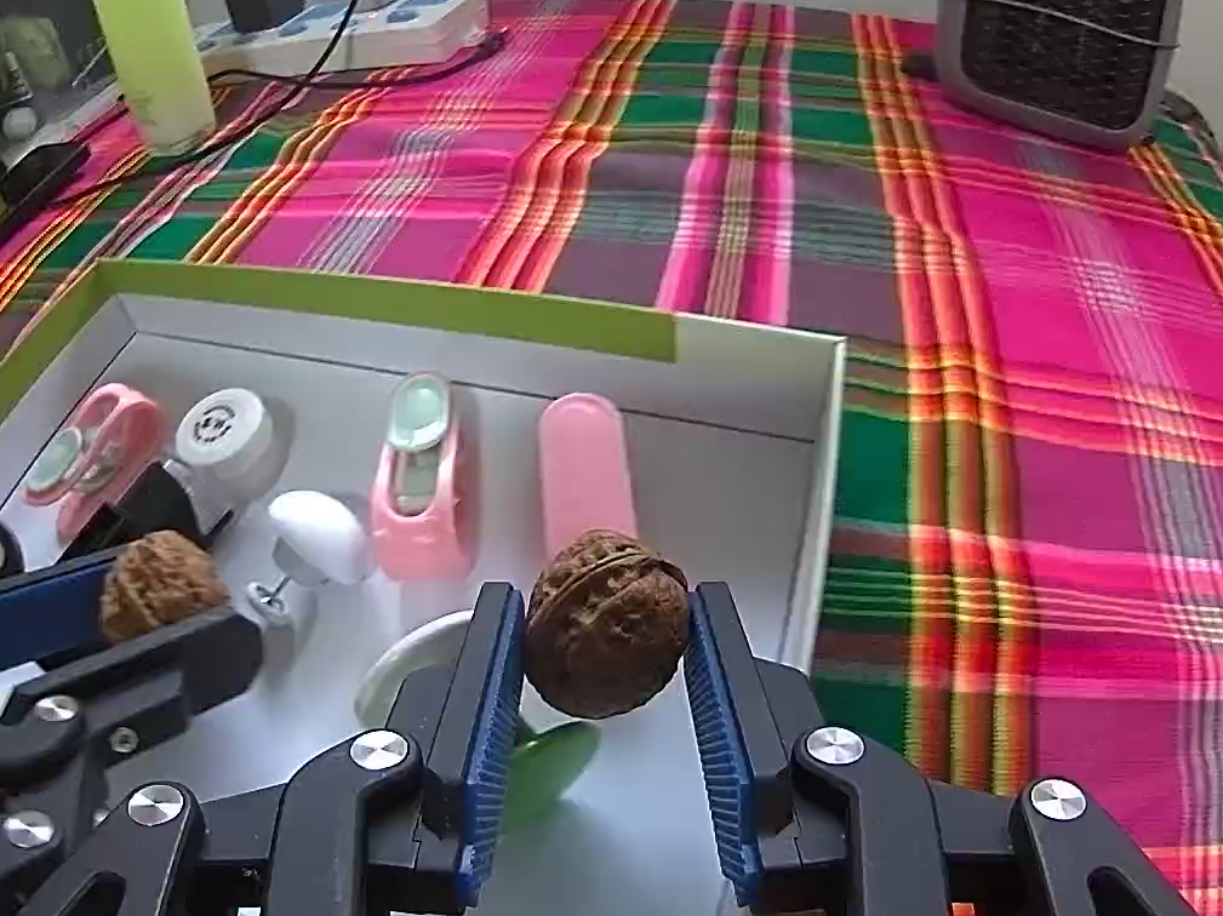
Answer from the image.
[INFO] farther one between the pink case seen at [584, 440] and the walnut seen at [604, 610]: The pink case.
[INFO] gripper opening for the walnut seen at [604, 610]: 2.5 cm.
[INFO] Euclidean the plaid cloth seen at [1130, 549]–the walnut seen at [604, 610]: 14.1 cm.
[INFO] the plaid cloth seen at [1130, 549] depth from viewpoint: 15.2 cm.
